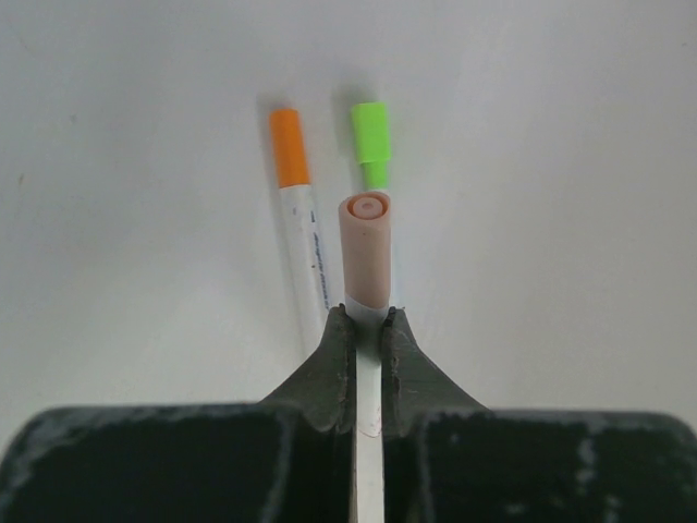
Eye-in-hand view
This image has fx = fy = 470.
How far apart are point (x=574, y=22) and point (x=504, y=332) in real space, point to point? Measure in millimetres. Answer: 156 millimetres
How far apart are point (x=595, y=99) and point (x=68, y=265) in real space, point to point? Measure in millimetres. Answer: 248 millimetres
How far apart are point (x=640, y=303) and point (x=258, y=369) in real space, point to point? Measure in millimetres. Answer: 199 millimetres
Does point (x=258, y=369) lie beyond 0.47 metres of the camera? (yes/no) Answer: no
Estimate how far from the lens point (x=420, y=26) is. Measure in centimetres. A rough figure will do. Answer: 21 centimetres
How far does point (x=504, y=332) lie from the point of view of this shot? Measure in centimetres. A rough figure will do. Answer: 22 centimetres
